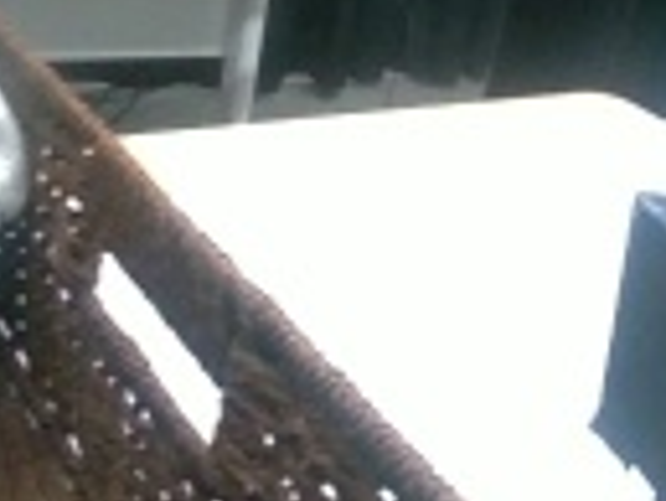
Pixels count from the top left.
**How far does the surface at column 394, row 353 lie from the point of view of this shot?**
Roughly 45.8 centimeters.

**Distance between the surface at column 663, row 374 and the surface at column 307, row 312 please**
Roughly 36.8 centimeters.

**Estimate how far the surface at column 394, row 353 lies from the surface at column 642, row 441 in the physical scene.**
Roughly 35.0 centimeters.

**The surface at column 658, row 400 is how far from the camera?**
Roughly 10.7 centimeters.

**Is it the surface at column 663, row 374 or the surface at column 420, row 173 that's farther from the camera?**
The surface at column 420, row 173.

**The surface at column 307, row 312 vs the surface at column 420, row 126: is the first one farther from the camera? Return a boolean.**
False

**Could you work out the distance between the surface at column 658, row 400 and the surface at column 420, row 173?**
Roughly 51.9 centimeters.

